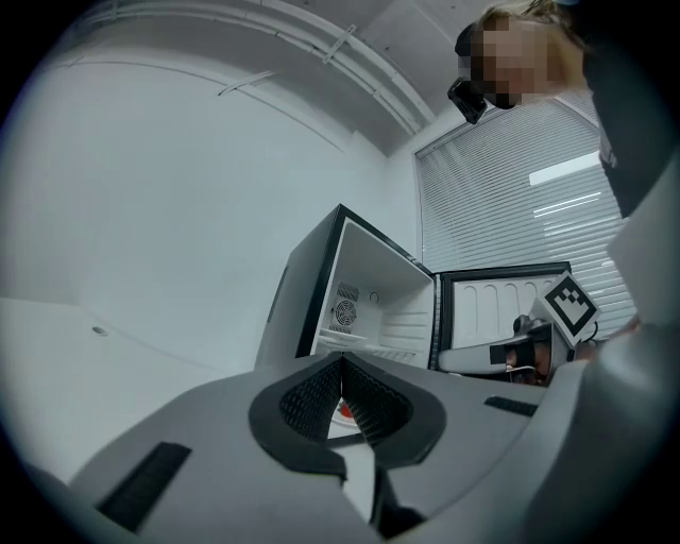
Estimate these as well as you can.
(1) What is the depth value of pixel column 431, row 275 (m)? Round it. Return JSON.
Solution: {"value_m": 0.49}
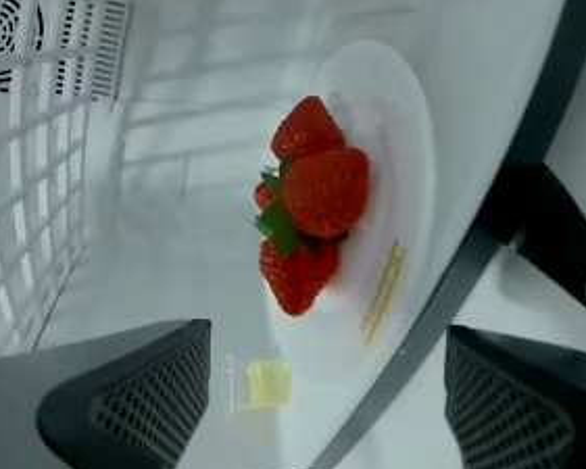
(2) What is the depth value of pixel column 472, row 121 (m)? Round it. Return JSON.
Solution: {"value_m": 0.08}
